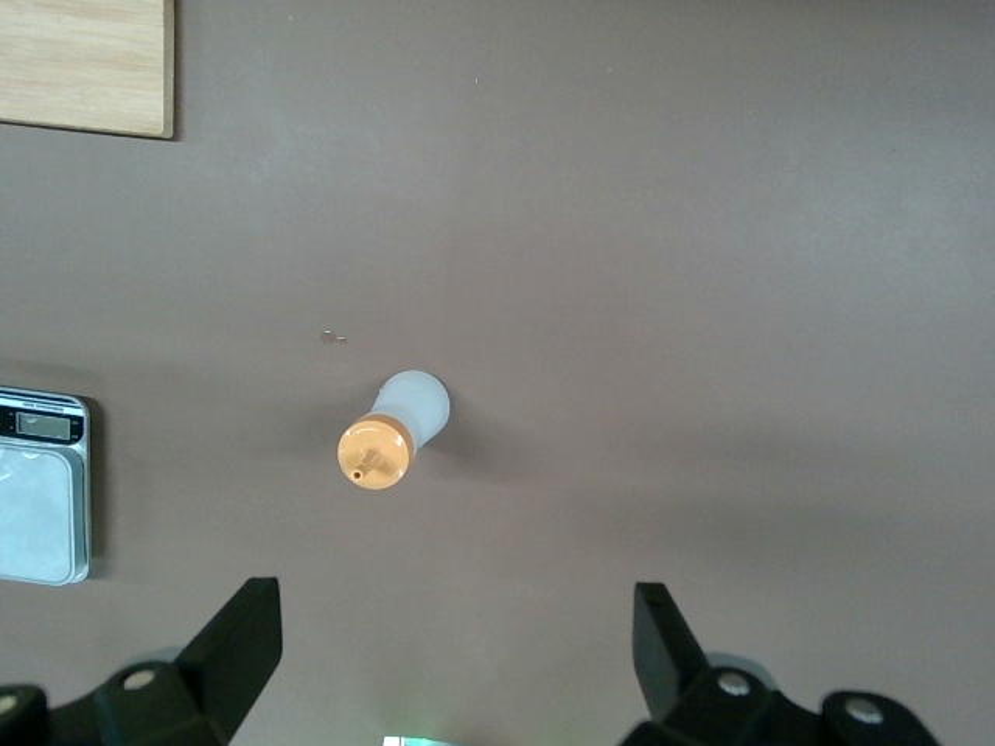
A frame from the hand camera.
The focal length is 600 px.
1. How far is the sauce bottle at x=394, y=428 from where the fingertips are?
Roughly 28.2 cm
